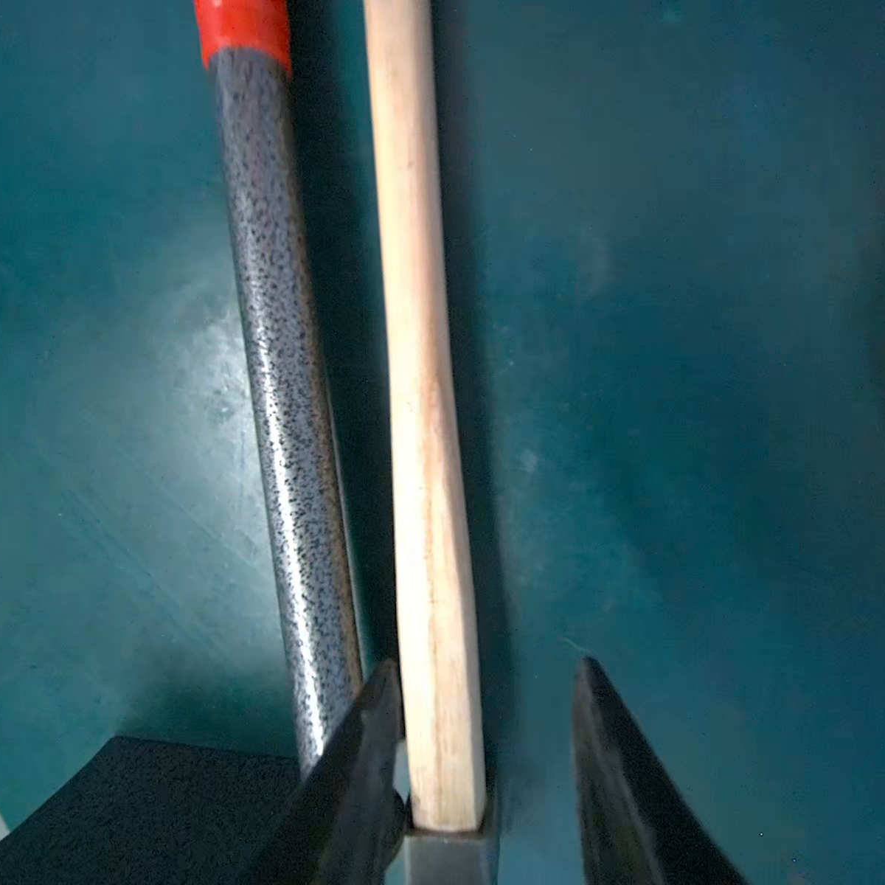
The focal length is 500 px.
Is this statement false or true: the red-gripped hoe at pixel (286, 398) is not to the right of the wooden-handled hoe at pixel (425, 428)?
1: true 2: false
1
Sweeping your eyes across this photo in one direction, from which side, right or left, should you start so that the red-gripped hoe at pixel (286, 398) is seen before the wooden-handled hoe at pixel (425, 428)?
1: right 2: left
2
